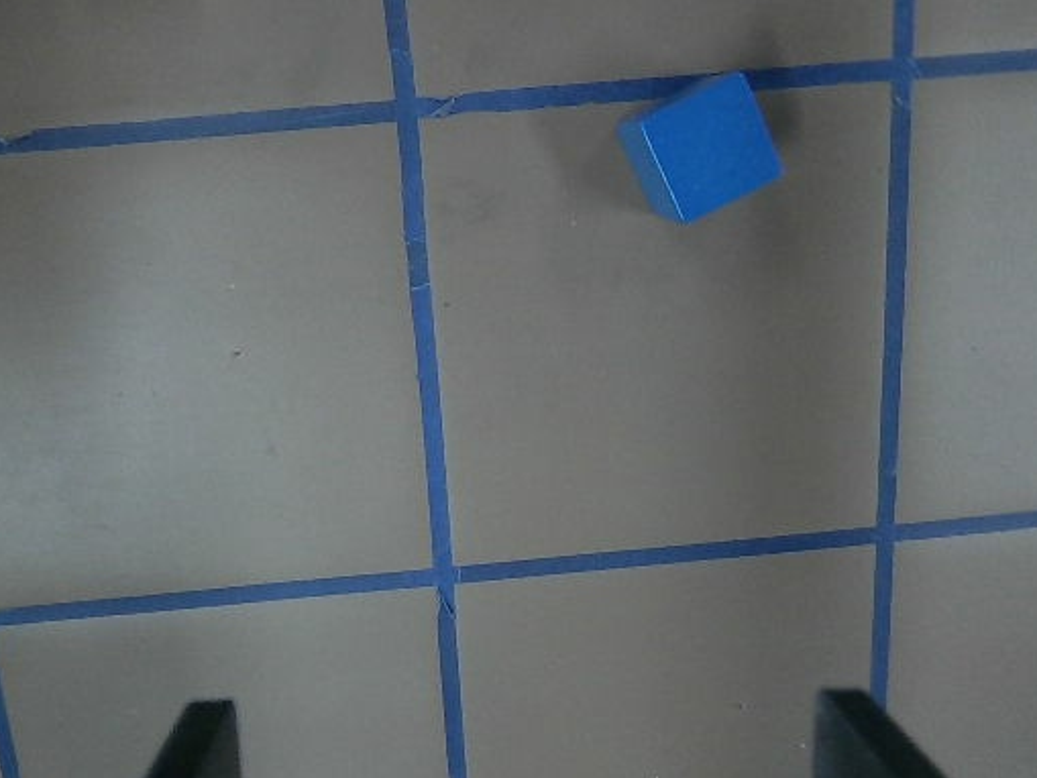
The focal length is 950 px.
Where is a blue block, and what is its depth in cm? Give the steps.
Location: (701, 151)
Edges: (676, 95), (726, 202)
Size in pixels = sqrt((726 - 676)^2 + (202 - 95)^2) = 118 px
Real size: about 5.1 cm
Distance from the camera = focal length * real size / size in pixels = 950 * 5.1 / 118 = 41.1 cm
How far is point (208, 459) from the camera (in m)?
0.481
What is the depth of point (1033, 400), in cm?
49.5
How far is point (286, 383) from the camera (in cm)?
47.4
